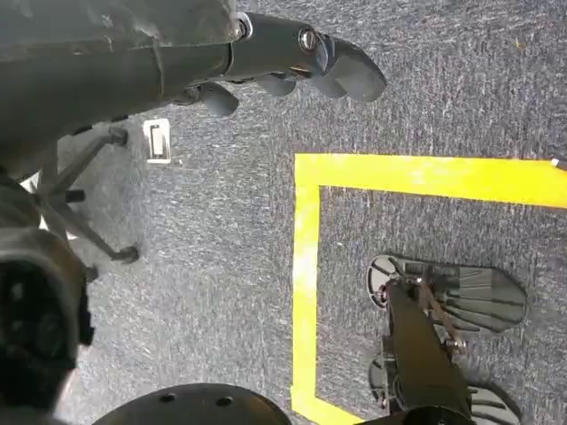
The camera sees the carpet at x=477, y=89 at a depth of 506 millimetres.
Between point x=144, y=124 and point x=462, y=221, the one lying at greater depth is point x=144, y=124.
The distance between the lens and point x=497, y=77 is 492 millimetres.
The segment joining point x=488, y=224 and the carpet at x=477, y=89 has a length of 179 millimetres.
